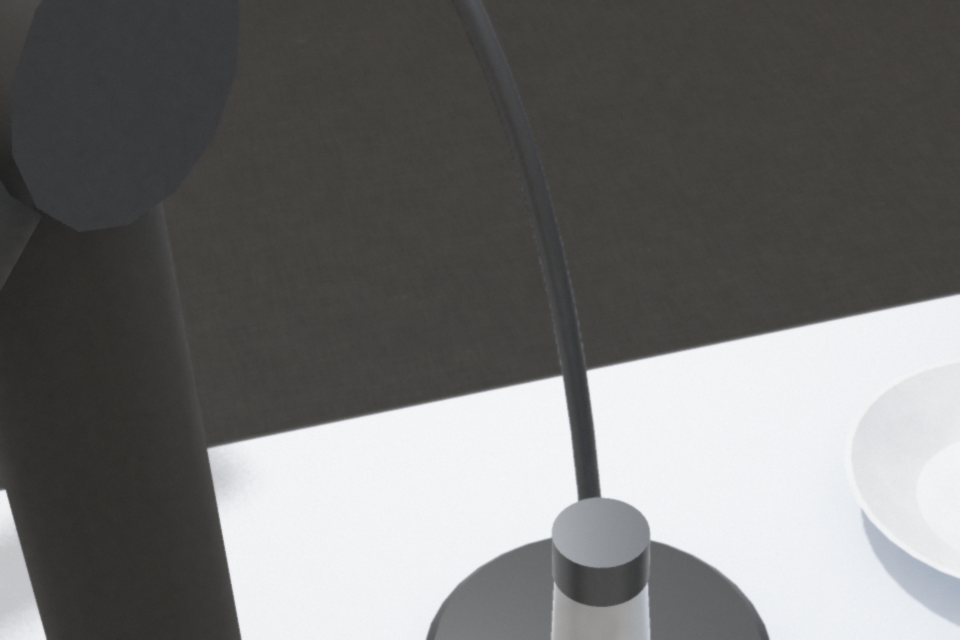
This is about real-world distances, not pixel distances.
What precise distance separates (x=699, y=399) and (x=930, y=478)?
0.398ft

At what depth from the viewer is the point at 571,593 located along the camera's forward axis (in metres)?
0.623

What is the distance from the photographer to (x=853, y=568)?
0.923 meters

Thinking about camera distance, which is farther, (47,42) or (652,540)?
(652,540)

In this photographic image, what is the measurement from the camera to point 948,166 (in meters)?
2.304

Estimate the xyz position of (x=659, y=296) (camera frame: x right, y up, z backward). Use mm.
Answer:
(187, 25, -2141)

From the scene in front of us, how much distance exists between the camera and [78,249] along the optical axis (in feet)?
1.427

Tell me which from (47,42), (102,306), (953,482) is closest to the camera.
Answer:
(47,42)

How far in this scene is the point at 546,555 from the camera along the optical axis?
0.911m

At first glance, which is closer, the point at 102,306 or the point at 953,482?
the point at 102,306

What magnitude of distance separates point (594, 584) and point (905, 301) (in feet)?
5.122

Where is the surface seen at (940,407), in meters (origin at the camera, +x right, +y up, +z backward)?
(0.221, -0.042, -0.985)

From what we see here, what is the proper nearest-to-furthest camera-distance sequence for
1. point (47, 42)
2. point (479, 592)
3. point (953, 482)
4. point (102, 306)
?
1. point (47, 42)
2. point (102, 306)
3. point (479, 592)
4. point (953, 482)

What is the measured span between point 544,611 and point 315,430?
179 millimetres

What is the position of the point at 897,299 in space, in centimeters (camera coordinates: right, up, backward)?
(43.2, 2.1, -212.3)

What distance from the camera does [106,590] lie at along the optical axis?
49.9cm

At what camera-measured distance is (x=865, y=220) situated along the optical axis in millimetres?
2231

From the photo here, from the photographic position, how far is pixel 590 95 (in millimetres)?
2444

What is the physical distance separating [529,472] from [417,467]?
2.13 inches

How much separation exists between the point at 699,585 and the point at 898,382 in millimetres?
162

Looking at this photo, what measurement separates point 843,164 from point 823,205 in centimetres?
8.4

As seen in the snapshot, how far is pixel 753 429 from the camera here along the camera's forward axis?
997mm

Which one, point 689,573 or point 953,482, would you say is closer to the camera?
point 689,573
